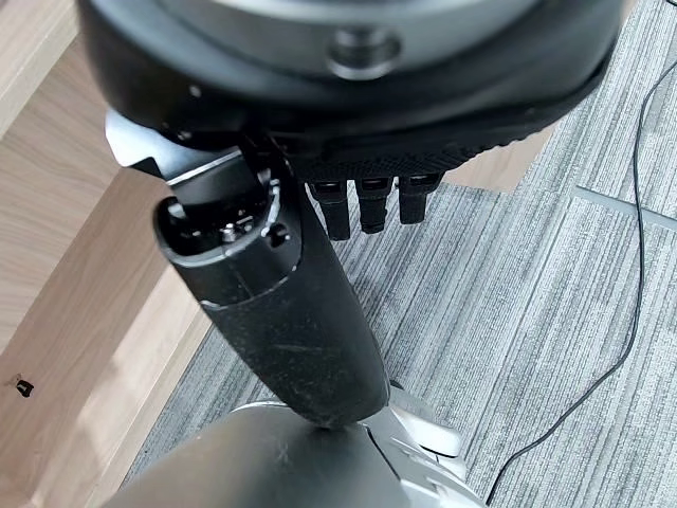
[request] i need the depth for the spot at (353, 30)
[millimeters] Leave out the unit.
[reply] 41
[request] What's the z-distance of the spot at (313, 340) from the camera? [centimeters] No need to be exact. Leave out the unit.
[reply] 9
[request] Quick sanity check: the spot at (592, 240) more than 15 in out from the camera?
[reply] Yes.
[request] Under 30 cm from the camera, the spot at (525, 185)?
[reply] No.
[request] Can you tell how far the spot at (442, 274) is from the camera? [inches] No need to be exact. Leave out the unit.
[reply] 22
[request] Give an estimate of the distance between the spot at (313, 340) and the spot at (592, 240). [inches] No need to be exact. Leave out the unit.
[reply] 25
